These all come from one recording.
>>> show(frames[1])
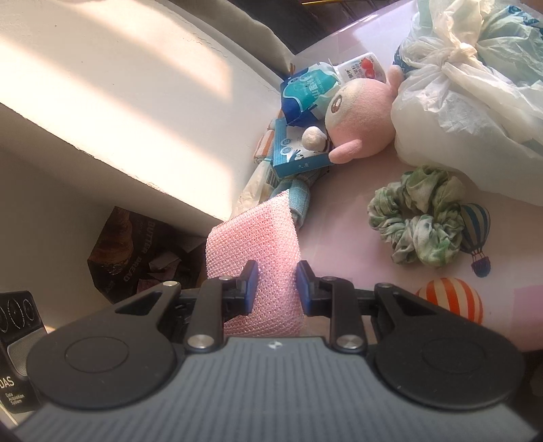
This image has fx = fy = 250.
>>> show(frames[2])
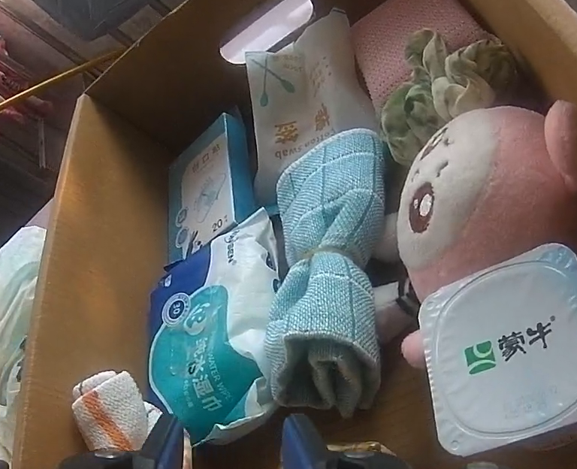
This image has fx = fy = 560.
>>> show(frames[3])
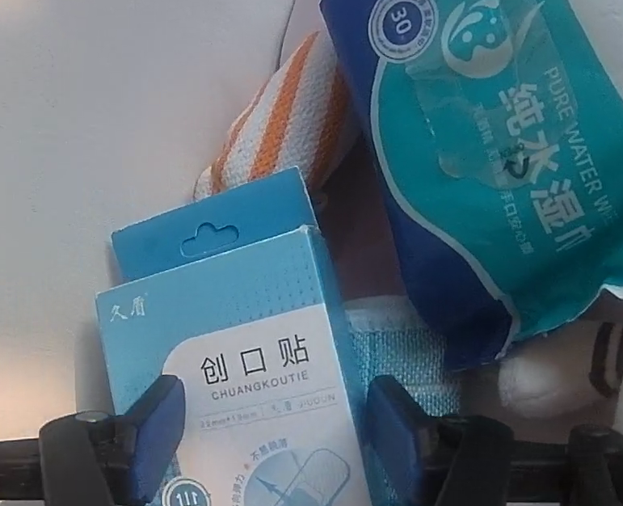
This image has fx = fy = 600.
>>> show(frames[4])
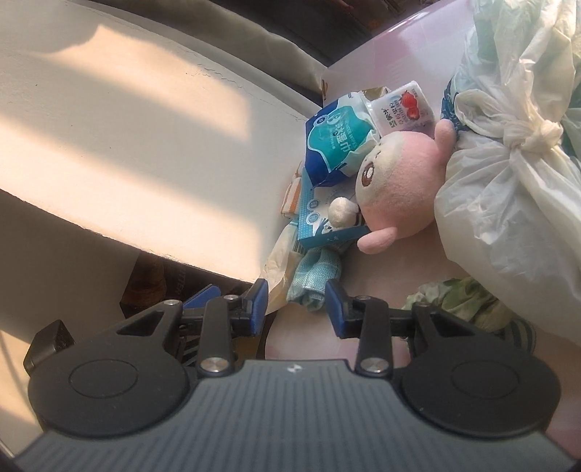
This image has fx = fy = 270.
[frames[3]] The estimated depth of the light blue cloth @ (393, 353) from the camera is 7 inches.
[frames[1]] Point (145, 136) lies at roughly 12 inches from the camera.
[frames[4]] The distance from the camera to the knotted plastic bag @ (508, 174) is 4 inches.
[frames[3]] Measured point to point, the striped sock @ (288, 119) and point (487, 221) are 3 inches apart.
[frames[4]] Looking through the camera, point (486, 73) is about 5 inches away.
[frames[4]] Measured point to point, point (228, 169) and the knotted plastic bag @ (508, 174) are 13 inches apart.
